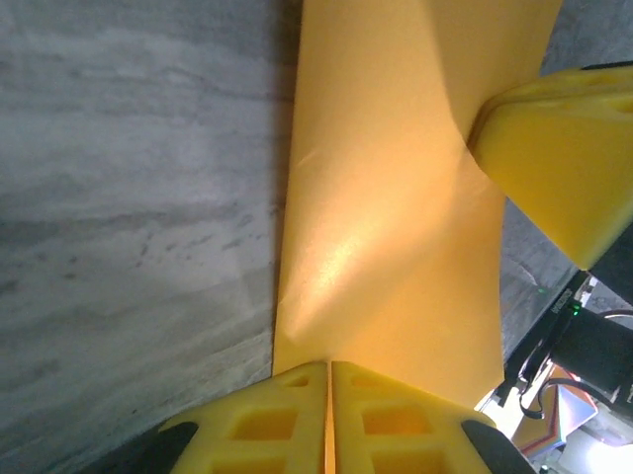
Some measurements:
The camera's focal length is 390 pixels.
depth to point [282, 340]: 7.7 cm
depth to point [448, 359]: 15.9 cm
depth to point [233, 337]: 6.8 cm
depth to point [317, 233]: 7.1 cm
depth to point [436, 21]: 7.0 cm
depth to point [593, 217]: 8.2 cm
